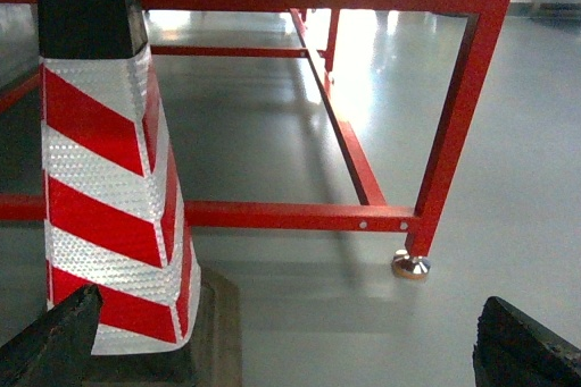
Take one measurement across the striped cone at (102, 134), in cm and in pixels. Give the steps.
Physical span ~ 16.3 cm
Endpoints: (42, 137), (167, 131)
Apparent span = sqrt((167 - 42)**2 + (137 - 131)**2) = 125 px
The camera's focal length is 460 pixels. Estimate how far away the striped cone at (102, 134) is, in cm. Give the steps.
Depth = focal length * physical span / apparent span = 460 * 16.3 / 125 = 60.0 cm
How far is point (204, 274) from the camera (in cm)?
92.9
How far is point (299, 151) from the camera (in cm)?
151.1
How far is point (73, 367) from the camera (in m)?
0.088
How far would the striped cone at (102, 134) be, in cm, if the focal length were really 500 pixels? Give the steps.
Depth = focal length * physical span / apparent span = 500 * 16.3 / 125 = 65.2 cm
